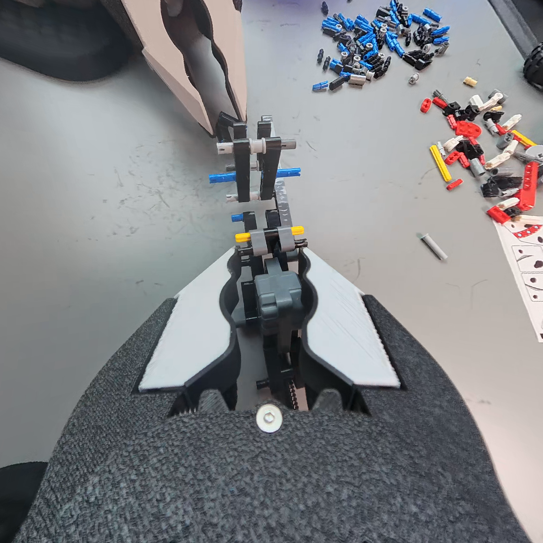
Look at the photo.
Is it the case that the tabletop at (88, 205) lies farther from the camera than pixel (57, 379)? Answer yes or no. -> Yes.
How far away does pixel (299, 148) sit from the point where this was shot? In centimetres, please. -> Approx. 21.3 centimetres.
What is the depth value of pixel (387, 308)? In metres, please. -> Approx. 0.173 metres.
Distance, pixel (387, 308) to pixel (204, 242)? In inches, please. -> Approx. 5.9 inches.
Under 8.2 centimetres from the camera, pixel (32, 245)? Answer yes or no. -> No.
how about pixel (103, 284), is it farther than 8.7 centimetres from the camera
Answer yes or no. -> Yes.
